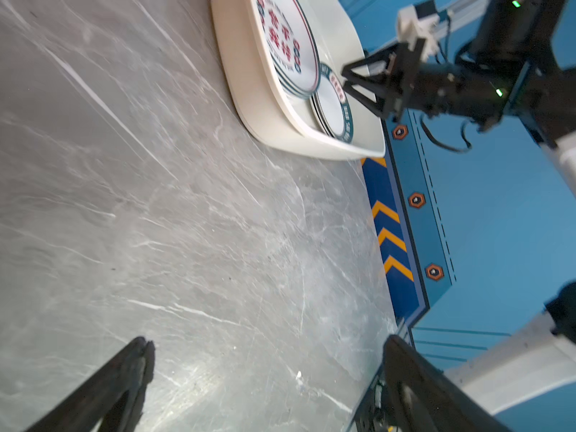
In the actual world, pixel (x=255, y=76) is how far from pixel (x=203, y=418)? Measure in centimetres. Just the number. 33
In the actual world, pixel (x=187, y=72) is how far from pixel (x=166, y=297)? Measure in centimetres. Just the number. 24
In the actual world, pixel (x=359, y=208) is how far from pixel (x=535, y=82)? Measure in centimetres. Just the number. 39
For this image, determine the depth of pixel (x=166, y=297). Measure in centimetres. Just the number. 21
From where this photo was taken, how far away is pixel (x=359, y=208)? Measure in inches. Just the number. 26
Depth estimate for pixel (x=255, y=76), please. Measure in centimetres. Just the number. 28
